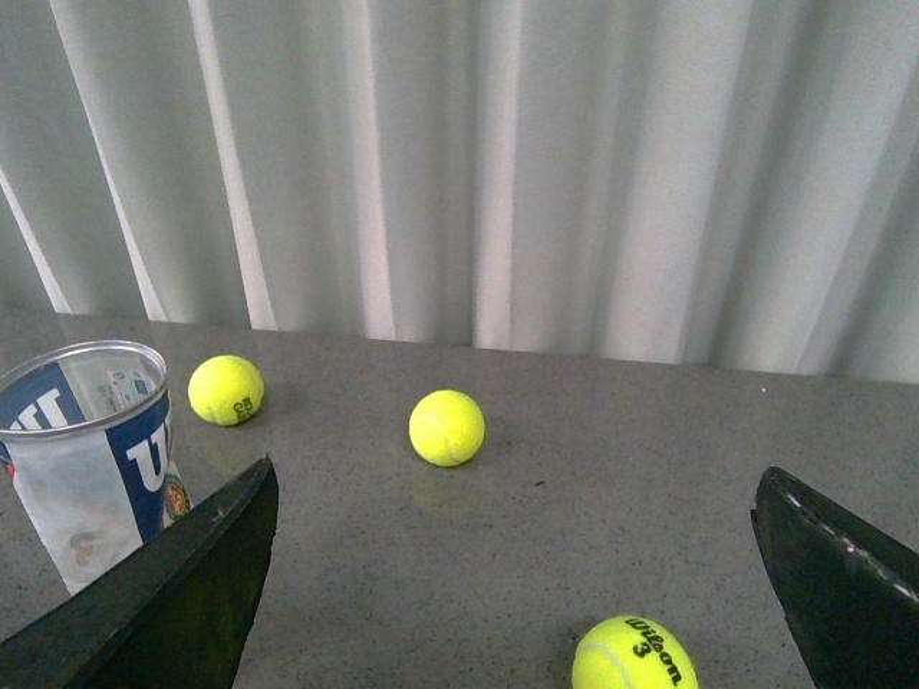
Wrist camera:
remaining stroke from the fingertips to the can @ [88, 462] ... 11.3 centimeters
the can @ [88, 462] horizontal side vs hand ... left
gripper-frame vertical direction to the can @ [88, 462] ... down
